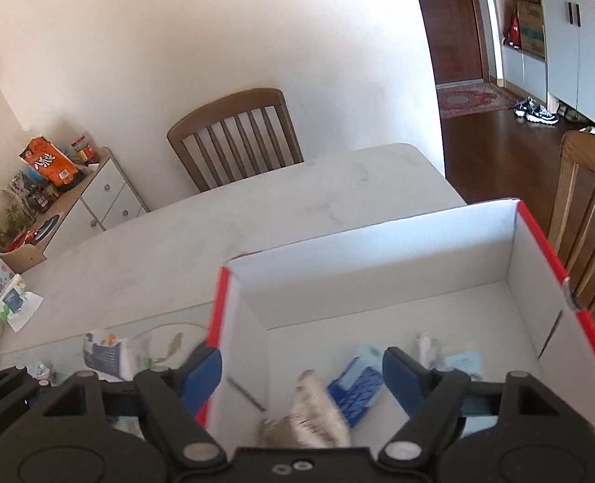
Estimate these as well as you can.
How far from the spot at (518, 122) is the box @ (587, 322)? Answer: Looks like 236.0 centimeters.
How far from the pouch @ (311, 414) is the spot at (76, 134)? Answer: Looks like 141.8 centimeters.
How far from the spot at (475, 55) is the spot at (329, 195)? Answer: Looks like 284.6 centimeters.
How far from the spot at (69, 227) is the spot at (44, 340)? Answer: Looks like 52.6 centimeters.
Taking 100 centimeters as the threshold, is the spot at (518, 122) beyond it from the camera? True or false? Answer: True.
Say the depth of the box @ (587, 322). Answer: Around 15.6 centimeters.
